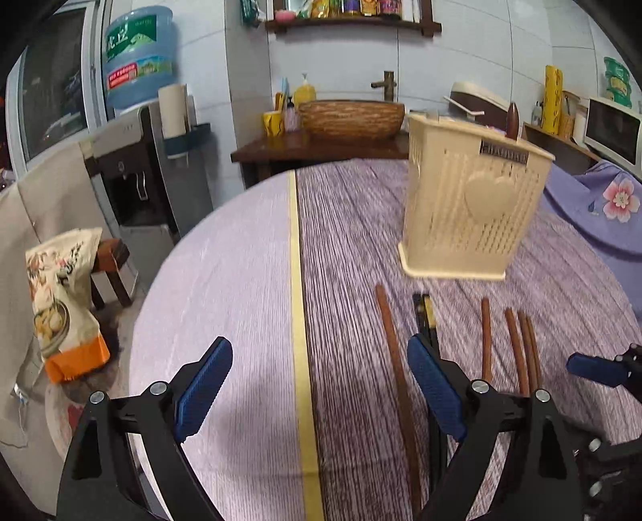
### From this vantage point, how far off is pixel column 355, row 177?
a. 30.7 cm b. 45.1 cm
b.

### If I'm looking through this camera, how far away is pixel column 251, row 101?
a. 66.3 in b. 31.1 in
b.

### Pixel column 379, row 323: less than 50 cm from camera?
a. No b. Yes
b.

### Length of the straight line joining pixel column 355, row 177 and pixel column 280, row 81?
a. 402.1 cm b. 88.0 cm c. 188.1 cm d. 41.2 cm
b.

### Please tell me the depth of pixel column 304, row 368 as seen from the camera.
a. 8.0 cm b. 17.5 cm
b.

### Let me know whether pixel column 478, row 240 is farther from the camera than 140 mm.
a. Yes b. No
a.

